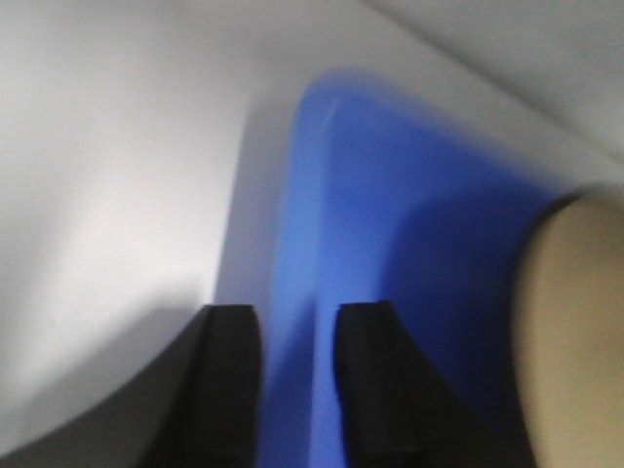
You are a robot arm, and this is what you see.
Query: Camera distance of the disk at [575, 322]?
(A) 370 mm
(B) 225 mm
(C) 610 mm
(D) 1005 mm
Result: (B)
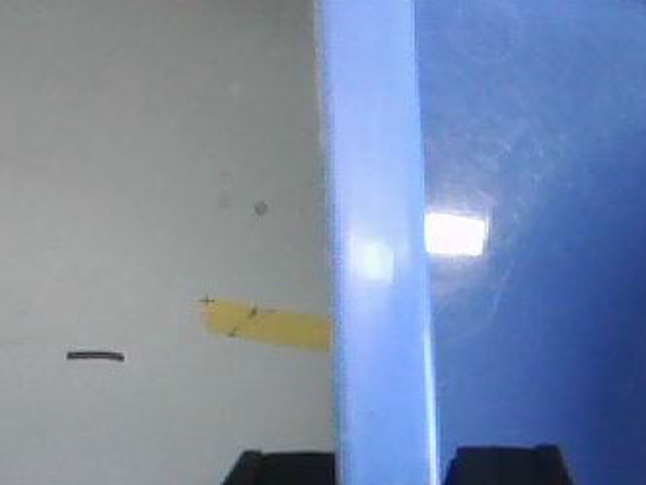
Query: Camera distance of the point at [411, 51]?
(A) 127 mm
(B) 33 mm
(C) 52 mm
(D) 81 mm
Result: (A)
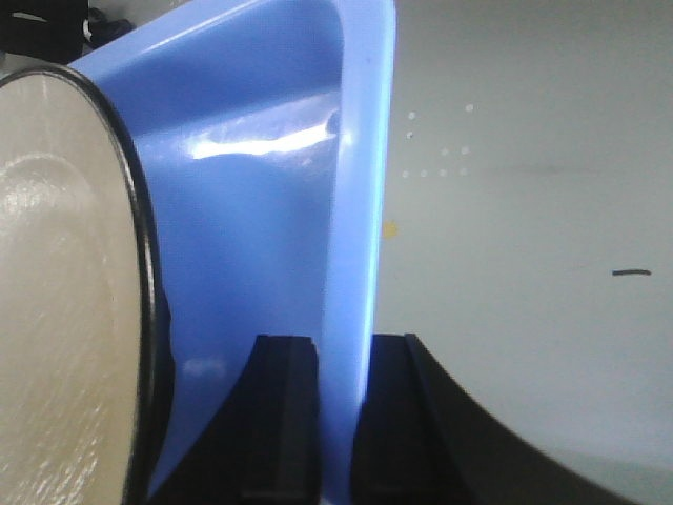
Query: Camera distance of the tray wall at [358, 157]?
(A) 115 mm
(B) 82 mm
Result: (A)
